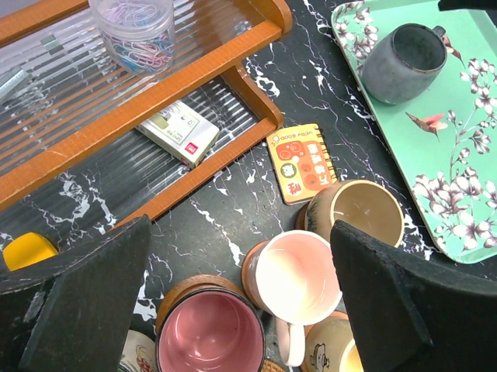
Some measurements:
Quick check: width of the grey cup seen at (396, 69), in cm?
That'd be about 9 cm.
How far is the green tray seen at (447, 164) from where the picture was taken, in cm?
46 cm.
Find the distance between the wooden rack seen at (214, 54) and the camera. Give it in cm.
It's about 28 cm away.
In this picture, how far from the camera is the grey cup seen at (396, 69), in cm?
Depth: 40 cm.
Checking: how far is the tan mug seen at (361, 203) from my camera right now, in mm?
363 mm from the camera.
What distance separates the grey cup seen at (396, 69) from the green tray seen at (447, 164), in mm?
That's roughly 174 mm.
